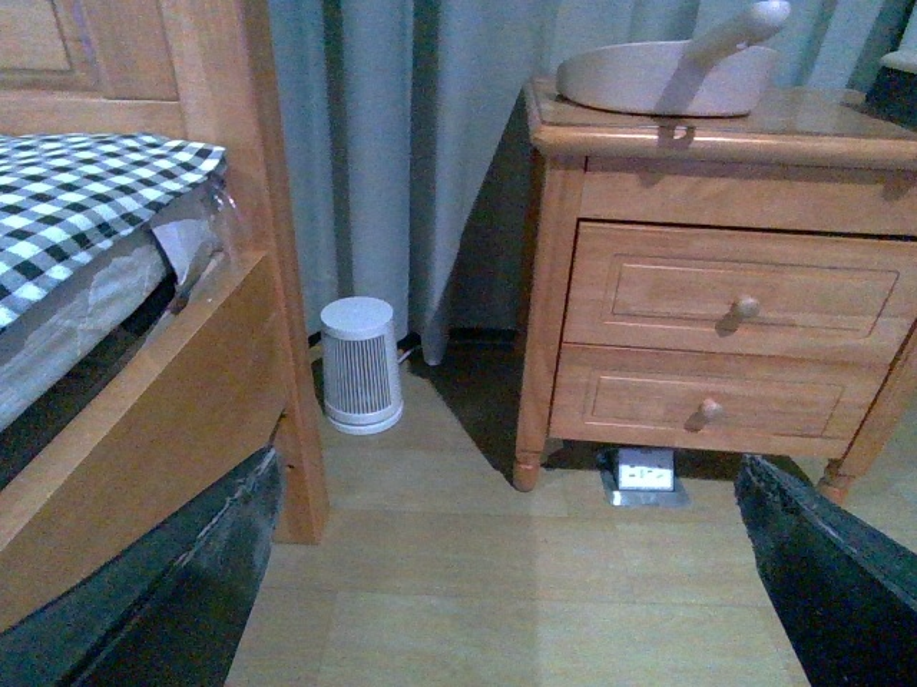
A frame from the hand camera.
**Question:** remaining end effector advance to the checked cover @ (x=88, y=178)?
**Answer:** Something like 29.6 cm.

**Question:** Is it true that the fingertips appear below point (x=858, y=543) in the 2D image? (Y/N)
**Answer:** N.

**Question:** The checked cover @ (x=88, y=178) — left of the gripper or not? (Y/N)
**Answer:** Y.

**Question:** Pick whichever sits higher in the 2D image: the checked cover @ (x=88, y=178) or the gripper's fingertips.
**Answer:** The checked cover @ (x=88, y=178) is higher in the 2D image.

